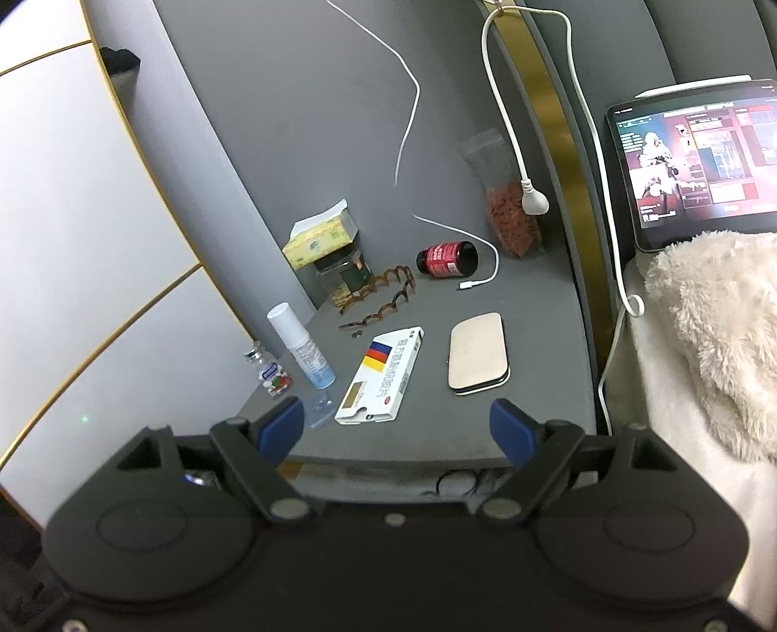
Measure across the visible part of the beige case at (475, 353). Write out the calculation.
Real size ≈ 6.6 cm
Edge pixels: (448, 358), (506, 349)
Apparent size = √((506 − 448)² + (358 − 349)²) = 59 px
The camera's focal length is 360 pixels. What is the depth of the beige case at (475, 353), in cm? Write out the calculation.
Depth = focal length × real size ÷ apparent size = 360 × 6.6 ÷ 59 = 40.3 cm
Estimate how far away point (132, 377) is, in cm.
49.9
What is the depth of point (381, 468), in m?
0.34
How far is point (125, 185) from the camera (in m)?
0.52
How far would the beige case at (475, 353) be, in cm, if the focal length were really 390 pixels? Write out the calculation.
Depth = focal length × real size ÷ apparent size = 390 × 6.6 ÷ 59 = 43.6 cm
